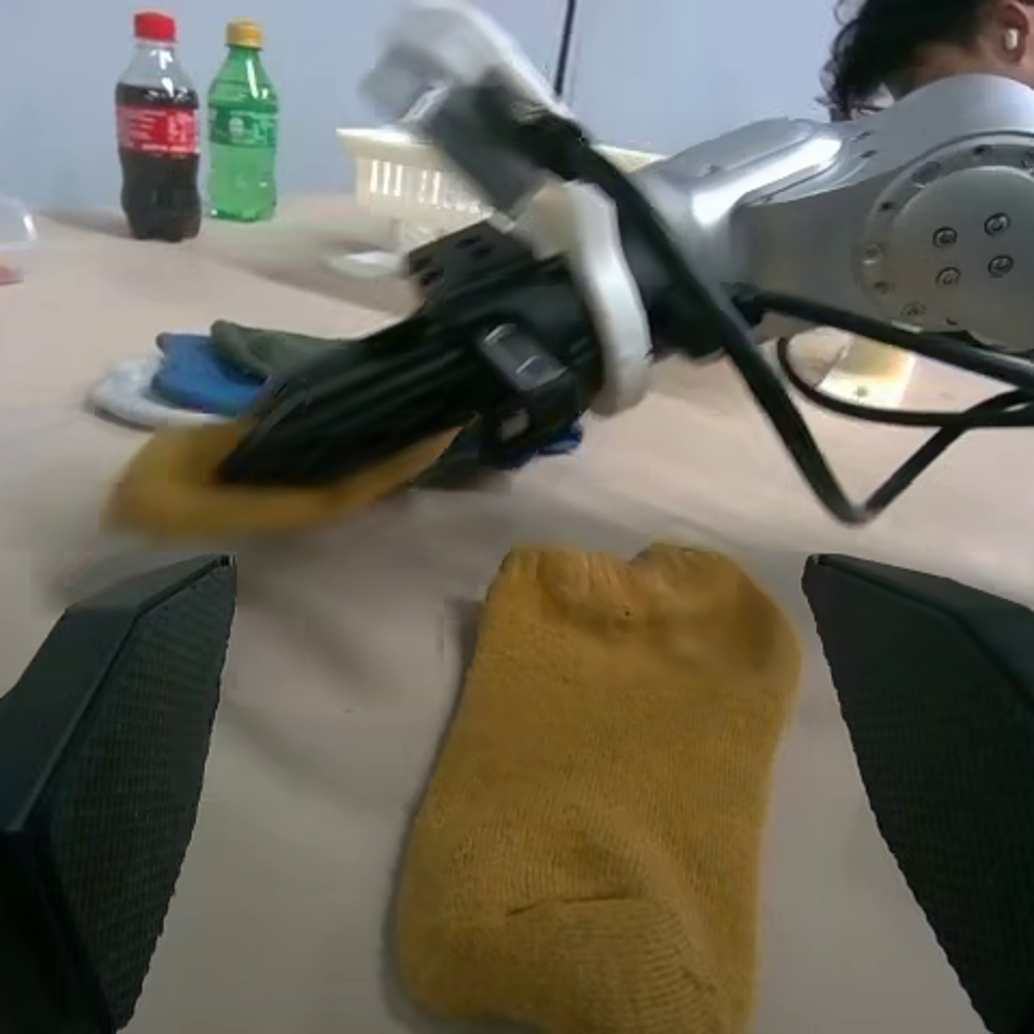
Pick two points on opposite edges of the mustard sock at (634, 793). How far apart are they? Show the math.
True span ≈ 7.7 cm
Edge pixels: (437, 767), (766, 811)
Span in the image = √((766 − 437)² + (811 − 767)²) = 332 px
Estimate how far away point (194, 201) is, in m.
0.682
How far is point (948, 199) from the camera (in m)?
0.217
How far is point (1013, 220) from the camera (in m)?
0.216
